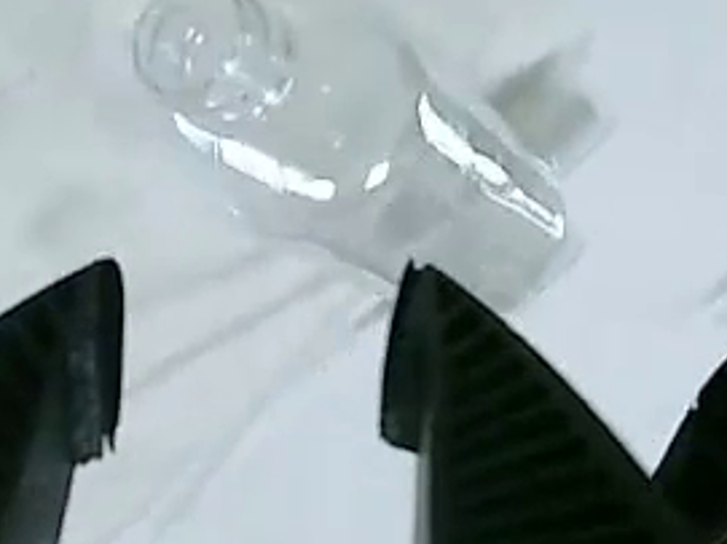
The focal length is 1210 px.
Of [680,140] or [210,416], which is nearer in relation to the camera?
[210,416]

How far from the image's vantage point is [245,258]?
232mm

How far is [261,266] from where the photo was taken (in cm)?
23.7

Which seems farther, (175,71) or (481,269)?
(481,269)

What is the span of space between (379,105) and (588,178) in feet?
0.319

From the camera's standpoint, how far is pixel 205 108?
0.658 ft

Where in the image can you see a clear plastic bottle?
[328,129]

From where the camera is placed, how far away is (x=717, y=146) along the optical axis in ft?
1.186

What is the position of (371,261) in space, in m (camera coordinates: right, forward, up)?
(0.002, 0.265, 0.002)

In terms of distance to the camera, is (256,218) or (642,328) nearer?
(256,218)

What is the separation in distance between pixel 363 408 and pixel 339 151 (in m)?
0.088

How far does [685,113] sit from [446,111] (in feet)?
0.348

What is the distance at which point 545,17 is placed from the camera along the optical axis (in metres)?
0.256

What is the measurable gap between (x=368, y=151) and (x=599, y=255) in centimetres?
12.8

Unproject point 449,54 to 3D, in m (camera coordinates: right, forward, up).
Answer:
(0.017, 0.240, 0.043)

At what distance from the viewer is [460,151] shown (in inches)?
10.41

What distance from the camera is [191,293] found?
226mm

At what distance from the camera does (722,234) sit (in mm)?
407
